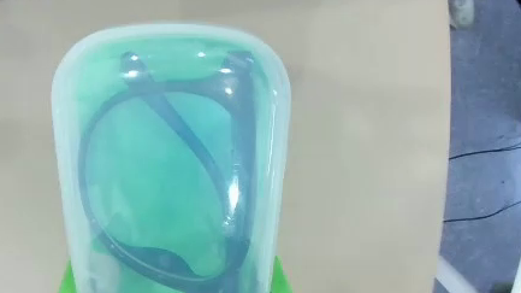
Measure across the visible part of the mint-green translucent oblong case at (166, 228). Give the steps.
Real size ≈ 5.7 cm
Opposite edges: (66, 230), (277, 226)
Apparent size = sqrt((277 - 66)^2 + (230 - 226)^2) = 211 px
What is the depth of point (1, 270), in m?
0.292
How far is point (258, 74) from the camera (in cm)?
10.5
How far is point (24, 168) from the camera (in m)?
0.267
